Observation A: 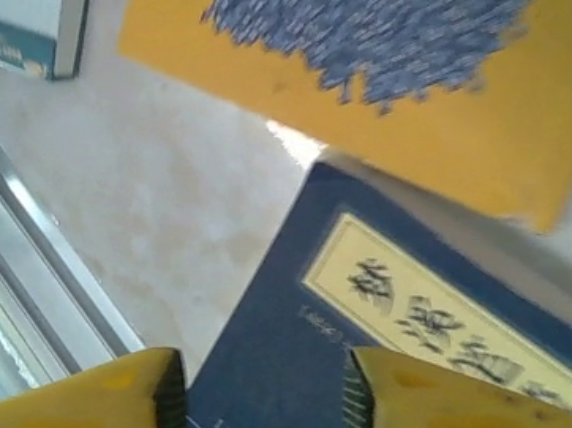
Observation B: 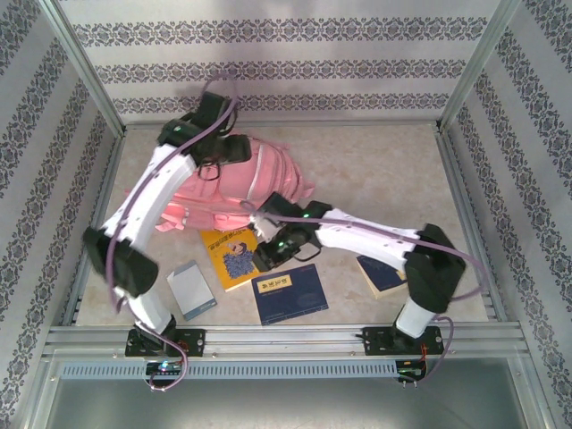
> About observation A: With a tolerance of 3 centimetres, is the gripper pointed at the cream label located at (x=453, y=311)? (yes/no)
No
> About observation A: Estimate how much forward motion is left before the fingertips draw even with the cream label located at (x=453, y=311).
6.6 centimetres
